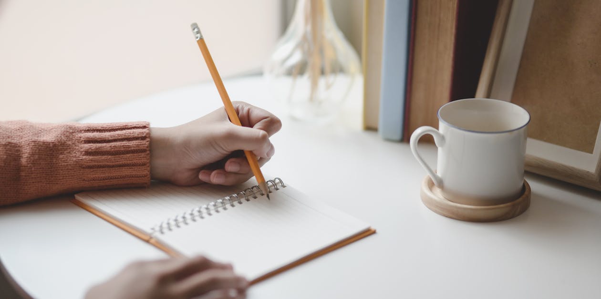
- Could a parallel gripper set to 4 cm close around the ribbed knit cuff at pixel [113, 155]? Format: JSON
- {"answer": false}
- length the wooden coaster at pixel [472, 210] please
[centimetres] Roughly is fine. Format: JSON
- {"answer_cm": 9}
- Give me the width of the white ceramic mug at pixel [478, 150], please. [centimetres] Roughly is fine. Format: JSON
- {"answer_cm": 9}
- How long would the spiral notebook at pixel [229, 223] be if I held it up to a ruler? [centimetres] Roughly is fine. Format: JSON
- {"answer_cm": 25}
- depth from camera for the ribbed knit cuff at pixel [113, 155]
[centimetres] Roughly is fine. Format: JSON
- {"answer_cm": 75}
